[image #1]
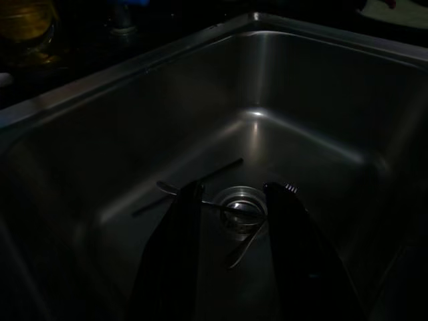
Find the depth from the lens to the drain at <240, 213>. Looks like 45.4cm.
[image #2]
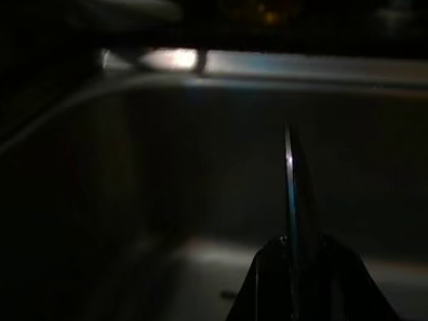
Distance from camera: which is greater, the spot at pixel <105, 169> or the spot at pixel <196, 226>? The spot at pixel <196, 226> is the farther one.
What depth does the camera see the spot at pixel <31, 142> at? I'd say 31.0cm.
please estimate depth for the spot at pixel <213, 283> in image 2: Approximately 42.3cm.
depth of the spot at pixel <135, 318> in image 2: Somewhere near 39.2cm.
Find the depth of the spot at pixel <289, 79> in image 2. I'd estimate 35.3cm.
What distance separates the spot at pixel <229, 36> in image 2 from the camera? 37.9cm from the camera.
